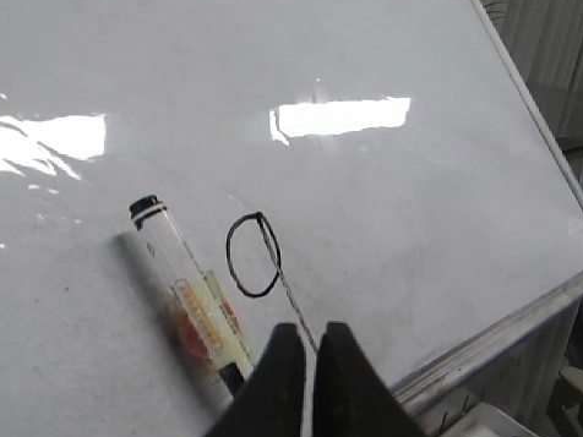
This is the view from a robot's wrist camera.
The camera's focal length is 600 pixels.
<question>Is the point at x=124, y=105 more in the foreground than the point at x=518, y=253? Return a boolean.</question>
<answer>True</answer>
<question>Which lies at a shorter distance from the camera: the point at x=459, y=158 or the point at x=355, y=249?</question>
<answer>point at x=355, y=249</answer>
<question>Determine the distance from the point at x=124, y=105 to the point at x=148, y=266. Report lengths in millimetres. Number only.</question>
<answer>84</answer>
<question>How much farther away does the point at x=148, y=266 sit than the point at x=234, y=402 (millimetres)? Number only.</question>
<answer>196</answer>
<question>Depth to the point at x=338, y=305, please. Report lengths in millimetres. Number only.</question>
<answer>350</answer>
<question>Calculate the distance from the point at x=338, y=305 to the point at x=518, y=253. Report lengths in millimetres. Number only.</question>
<answer>235</answer>
<question>What's the straight distance from the point at x=234, y=402 over to the point at x=459, y=158 (millimetres)? Number only.</question>
<answer>460</answer>
